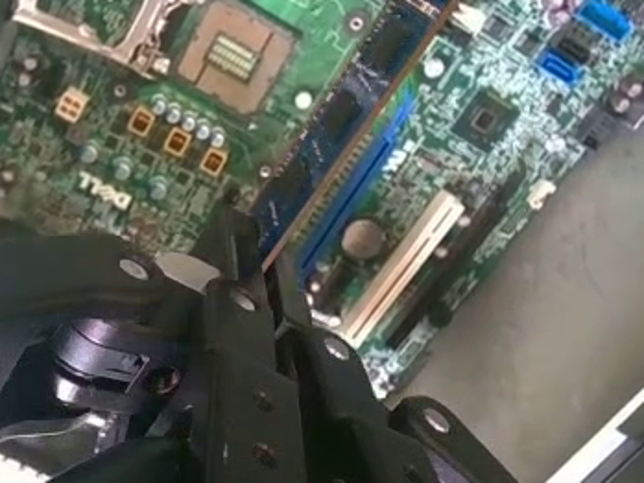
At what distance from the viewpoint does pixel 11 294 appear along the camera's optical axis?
0.09 m

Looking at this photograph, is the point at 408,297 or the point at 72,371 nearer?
the point at 72,371

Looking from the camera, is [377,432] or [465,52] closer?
[377,432]

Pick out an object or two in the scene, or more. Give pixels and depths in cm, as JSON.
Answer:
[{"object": "ram", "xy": [351, 129], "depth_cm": 14.4}]

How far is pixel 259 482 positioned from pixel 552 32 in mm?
292

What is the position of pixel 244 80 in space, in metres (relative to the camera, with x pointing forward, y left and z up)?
(0.321, 0.034, 0.070)

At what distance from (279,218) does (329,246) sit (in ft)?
0.68

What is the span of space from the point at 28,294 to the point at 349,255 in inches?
10.65

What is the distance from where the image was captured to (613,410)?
0.26 m

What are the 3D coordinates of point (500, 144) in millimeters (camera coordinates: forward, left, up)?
(344, -79, 43)

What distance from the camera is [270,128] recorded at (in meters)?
0.33

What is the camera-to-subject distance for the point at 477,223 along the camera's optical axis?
352 millimetres

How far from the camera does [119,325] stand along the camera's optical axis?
4.24 inches

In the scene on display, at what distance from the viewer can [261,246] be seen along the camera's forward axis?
151 mm

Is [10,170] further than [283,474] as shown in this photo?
Yes

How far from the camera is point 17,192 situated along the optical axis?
334 millimetres

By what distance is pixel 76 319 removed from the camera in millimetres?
102

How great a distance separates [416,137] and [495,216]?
0.05 metres
